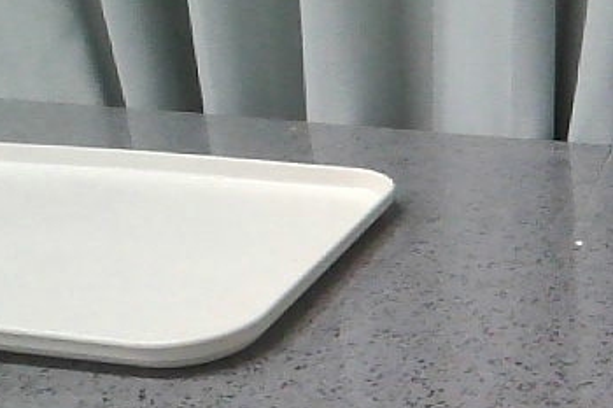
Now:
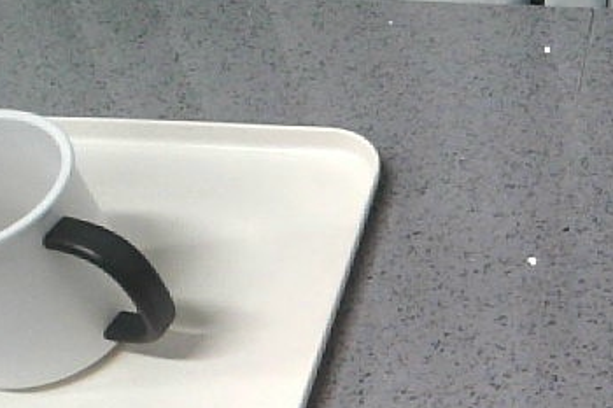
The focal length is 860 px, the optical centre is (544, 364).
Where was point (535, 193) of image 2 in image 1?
[547, 228]
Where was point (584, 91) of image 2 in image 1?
[600, 181]
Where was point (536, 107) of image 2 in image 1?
[553, 186]
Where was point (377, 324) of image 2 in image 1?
[367, 290]
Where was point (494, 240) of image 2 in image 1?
[501, 251]
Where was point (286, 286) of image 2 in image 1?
[277, 260]
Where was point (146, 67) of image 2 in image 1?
[185, 147]
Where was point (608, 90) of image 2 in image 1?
out of view
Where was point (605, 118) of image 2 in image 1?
out of view
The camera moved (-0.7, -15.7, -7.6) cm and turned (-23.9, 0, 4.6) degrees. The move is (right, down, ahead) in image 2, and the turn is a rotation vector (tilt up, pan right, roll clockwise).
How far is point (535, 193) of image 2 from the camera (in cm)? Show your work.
Same point in image 1: (547, 228)
Lens distortion: small
Corrected for the turn = (547, 228) rotated by (23.9, 0, -4.6) degrees = (518, -191)
Shift in y = -191 - 193 = -384 px
Pixels from centre = -191 - 364 = -555 px
Depth = (focal length * move down - pixels from centre * move ahead) / shift = (860 * (-15.7) - (-555) * (-7.6)) / (-384) = (-13502 - 4218) / (-384) = -17720 / (-384) = 46.1 cm
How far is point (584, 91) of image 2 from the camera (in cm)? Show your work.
Same point in image 1: (600, 181)
Lens distortion: small
Corrected for the turn = (600, 181) rotated by (23.9, 0, -4.6) degrees = (577, -264)
Shift in y = -264 - 91 = -355 px
Pixels from centre = -264 - 364 = -628 px
Depth = (focal length * move down - pixels from centre * move ahead) / shift = (860 * (-15.7) - (-628) * (-7.6)) / (-355) = (-13502 - 4772.8) / (-355) = -18274.8 / (-355) = 51.5 cm
